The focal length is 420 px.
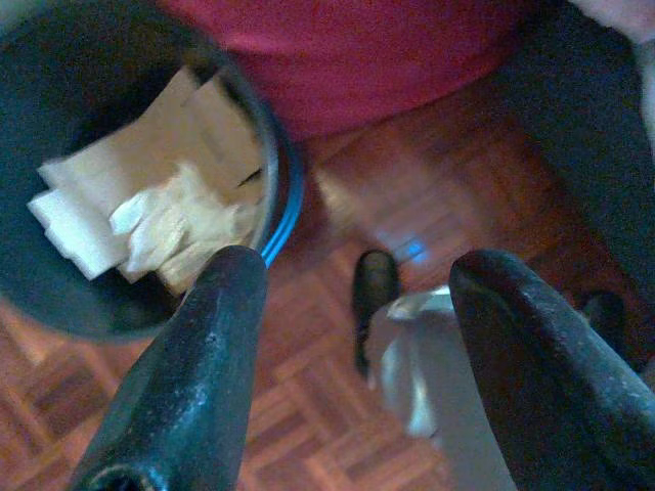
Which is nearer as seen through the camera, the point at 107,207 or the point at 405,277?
the point at 107,207

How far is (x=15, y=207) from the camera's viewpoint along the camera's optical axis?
41.0cm

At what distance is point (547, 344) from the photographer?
6.4cm

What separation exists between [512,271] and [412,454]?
65.4 centimetres

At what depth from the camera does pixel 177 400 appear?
0.056 metres

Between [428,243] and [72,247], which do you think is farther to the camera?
[428,243]

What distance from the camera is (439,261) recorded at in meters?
0.616

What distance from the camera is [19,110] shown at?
1.300ft

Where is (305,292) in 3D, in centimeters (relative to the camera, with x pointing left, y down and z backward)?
(3.2, 7.1, -63.4)

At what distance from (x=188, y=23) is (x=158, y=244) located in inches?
9.57

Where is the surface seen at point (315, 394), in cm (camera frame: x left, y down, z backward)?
(1.7, 23.3, -64.4)

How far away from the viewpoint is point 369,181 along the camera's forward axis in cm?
61.4

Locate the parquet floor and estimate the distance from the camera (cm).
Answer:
[339,193], 61.7 cm

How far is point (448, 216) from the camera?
61.1cm

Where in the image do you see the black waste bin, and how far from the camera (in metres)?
(275,175), 0.394 metres

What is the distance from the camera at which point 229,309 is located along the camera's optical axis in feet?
0.235

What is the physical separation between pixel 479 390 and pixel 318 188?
1.771 ft

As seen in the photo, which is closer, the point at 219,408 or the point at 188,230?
the point at 219,408

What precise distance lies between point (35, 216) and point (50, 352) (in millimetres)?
357
